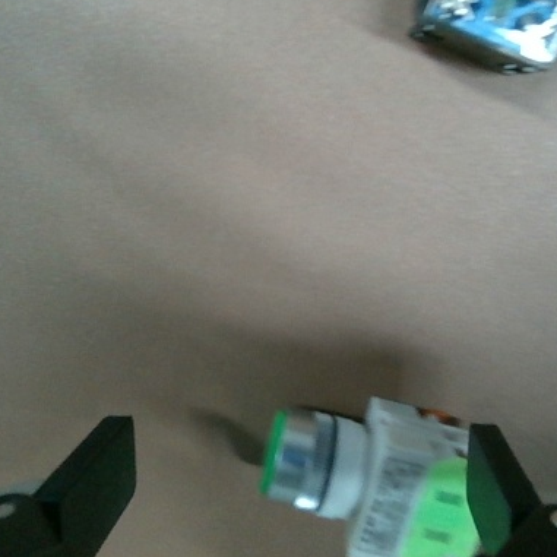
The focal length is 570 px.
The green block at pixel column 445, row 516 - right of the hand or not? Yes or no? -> Yes
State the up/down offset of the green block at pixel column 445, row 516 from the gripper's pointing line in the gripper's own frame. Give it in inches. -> Down by 0.5 inches
